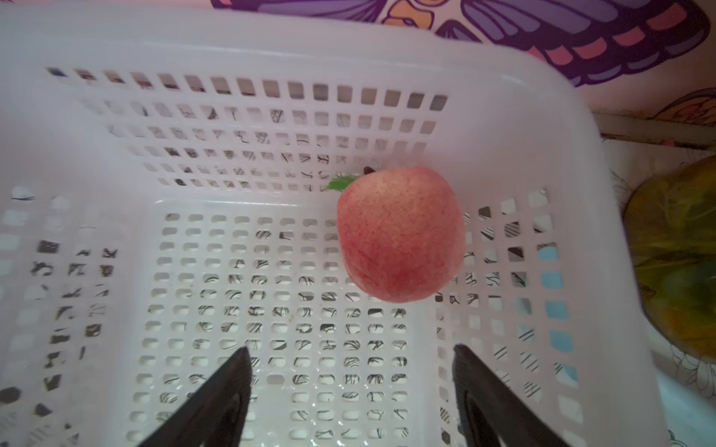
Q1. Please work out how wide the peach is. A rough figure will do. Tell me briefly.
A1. Close to 6 cm.

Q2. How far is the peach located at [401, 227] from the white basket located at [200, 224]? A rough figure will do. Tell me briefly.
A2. It comes to 15 cm.

